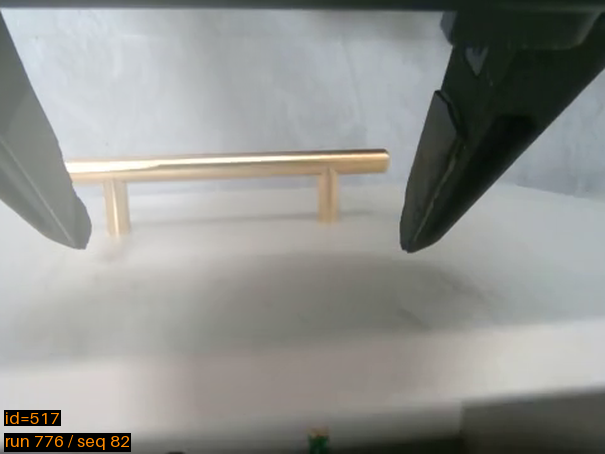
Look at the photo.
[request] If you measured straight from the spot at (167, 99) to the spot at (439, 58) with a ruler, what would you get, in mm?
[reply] About 424 millimeters, straight-line.
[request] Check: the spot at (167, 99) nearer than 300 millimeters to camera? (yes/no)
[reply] no
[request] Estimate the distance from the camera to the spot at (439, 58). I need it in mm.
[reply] That's 665 millimeters.
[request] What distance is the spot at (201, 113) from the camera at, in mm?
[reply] Depth: 605 millimeters.
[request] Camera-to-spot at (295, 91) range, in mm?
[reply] About 631 millimeters from the camera.
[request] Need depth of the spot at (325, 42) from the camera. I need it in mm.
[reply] Looks like 624 millimeters.
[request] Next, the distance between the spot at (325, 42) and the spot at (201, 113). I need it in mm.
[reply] Estimated: 215 millimeters.
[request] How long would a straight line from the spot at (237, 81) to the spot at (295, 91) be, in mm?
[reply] Roughly 89 millimeters in a straight line.
